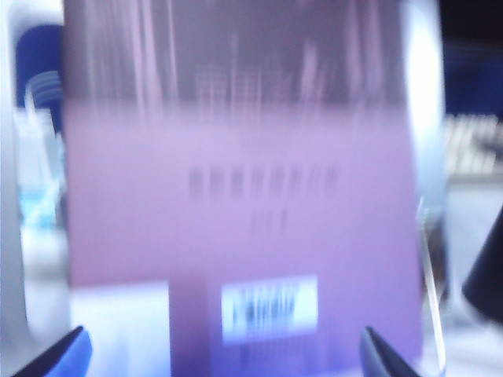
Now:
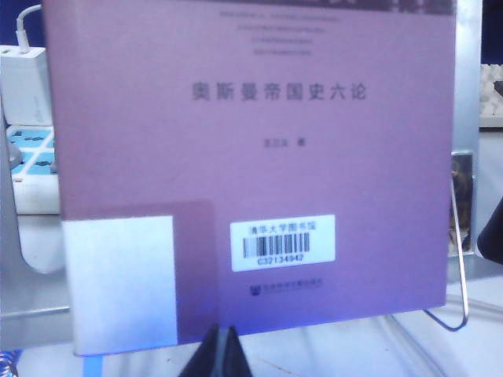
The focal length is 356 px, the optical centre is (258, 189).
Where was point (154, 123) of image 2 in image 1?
[155, 208]
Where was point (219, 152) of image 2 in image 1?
[211, 231]
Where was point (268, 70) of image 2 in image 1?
[253, 160]
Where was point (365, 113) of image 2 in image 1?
[338, 193]
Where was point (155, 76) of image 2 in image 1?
[157, 169]
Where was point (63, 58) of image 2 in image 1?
[79, 157]
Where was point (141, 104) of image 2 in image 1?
[144, 192]
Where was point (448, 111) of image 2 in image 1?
[411, 188]
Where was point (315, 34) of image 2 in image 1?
[292, 130]
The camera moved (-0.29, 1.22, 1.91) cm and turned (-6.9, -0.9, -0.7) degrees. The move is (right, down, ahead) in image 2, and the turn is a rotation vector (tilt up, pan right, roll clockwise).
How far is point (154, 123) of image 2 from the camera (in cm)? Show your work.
Match in image 1: (155, 208)
Lens distortion: small
Corrected for the turn = (155, 208) rotated by (6.9, 0.9, 0.7) degrees = (161, 164)
Parallax in y = 164 − 123 = 41 px
Pixels from centre = 164 − 189 = -25 px
Depth = (focal length × move down − pixels from centre × move ahead) ÷ parallax = (356 × 1.22 − (-25) × 1.91) ÷ 41 = (434.32 − (-47.75)) ÷ 41 = 482.07 ÷ 41 = 11.8 cm
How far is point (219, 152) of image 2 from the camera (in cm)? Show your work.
Match in image 1: (211, 231)
Lens distortion: small
Corrected for the turn = (211, 231) rotated by (6.9, 0.9, 0.7) degrees = (217, 187)
Parallax in y = 187 − 152 = 35 px
Pixels from centre = 187 − 189 = -2 px
Depth = (focal length × move down − pixels from centre × move ahead) ÷ parallax = (356 × 1.22 − (-2) × 1.91) ÷ 35 = (434.32 − (-3.82)) ÷ 35 = 438.14 ÷ 35 = 12.5 cm
